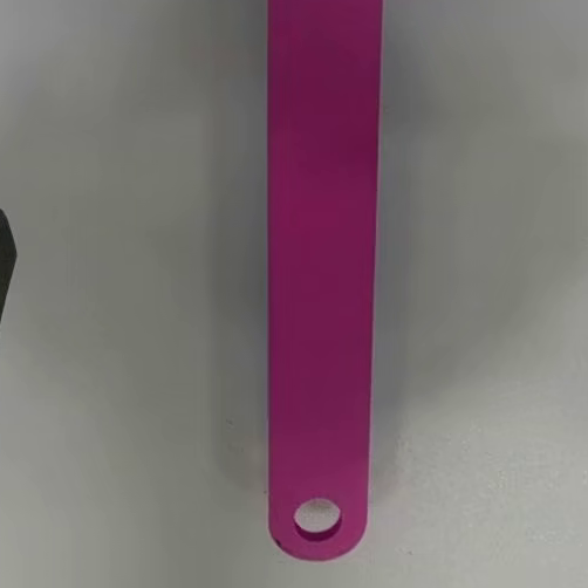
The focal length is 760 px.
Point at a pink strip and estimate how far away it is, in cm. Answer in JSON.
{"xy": [322, 216], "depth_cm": 13.3}
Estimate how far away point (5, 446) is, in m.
0.161
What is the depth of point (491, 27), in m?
0.147
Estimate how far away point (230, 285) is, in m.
0.156
